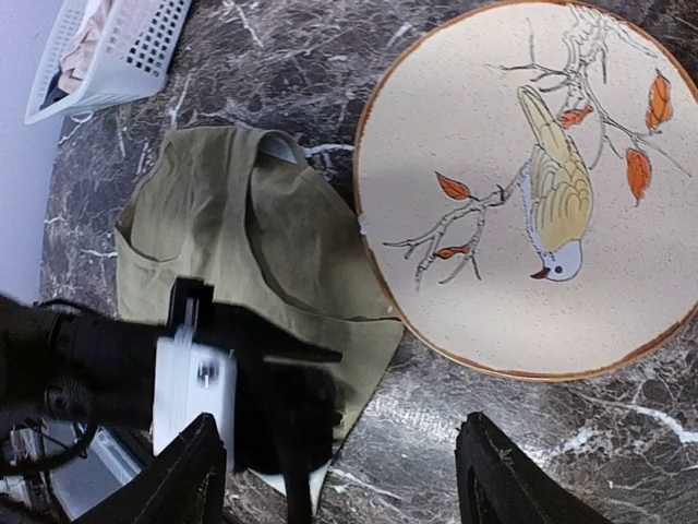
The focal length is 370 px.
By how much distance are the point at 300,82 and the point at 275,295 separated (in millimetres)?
160

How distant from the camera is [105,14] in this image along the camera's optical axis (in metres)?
0.326

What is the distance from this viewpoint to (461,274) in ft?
0.613

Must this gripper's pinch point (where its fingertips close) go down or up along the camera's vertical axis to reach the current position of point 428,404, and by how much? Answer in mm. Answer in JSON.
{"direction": "down", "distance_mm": 31}

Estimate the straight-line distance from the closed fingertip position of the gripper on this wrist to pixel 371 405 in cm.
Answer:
13.7

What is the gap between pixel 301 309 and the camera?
0.251 meters

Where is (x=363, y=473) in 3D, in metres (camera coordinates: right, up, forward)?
(0.017, -0.142, 0.223)

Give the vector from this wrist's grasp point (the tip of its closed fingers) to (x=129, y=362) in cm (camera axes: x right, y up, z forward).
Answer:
(-9.3, 0.7, 5.0)

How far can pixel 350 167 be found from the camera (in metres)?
0.236

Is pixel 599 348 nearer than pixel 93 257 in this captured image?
Yes

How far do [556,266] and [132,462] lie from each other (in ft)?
1.651

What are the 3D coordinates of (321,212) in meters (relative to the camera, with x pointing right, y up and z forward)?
(-0.012, 0.033, 0.246)

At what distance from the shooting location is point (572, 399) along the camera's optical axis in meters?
0.162

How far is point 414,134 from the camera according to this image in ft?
0.656

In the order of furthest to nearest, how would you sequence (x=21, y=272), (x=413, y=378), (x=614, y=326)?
(x=21, y=272) > (x=413, y=378) > (x=614, y=326)

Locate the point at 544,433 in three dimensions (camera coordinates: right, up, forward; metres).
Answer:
(0.112, -0.094, 0.168)

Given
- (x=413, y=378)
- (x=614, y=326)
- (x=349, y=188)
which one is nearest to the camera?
(x=614, y=326)

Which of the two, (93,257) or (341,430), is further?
(93,257)

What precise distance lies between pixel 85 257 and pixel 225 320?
16.90 inches

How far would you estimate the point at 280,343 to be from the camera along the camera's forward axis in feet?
0.591

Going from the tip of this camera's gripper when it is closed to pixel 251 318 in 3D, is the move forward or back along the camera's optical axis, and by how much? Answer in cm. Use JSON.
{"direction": "forward", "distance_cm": 7.9}

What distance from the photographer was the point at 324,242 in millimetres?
244

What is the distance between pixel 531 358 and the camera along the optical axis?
0.512 ft

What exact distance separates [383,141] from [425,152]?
0.081 feet

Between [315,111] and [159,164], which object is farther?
[159,164]

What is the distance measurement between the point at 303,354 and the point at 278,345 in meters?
0.017

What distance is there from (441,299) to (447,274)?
14 millimetres
